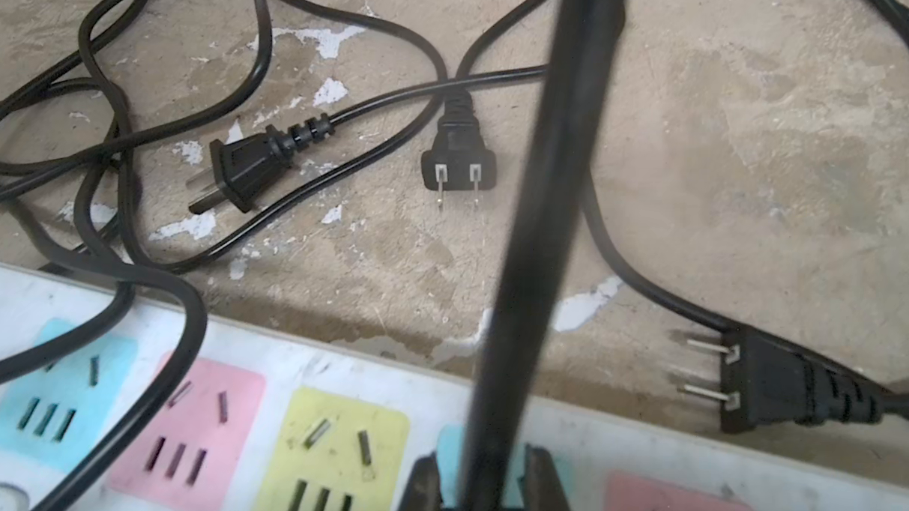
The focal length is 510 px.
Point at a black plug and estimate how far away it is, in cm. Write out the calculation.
Position in the image: (458, 163)
Edges: (422, 154), (481, 136)
Apparent size = sqrt((481 - 422)^2 + (154 - 136)^2) = 62 px
Physical size: about 2.3 cm
Depth = focal length * physical size / apparent size = 510 * 2.3 / 62 = 18.9 cm
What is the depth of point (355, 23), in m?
0.245
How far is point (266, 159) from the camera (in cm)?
19.1
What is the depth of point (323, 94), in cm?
22.7
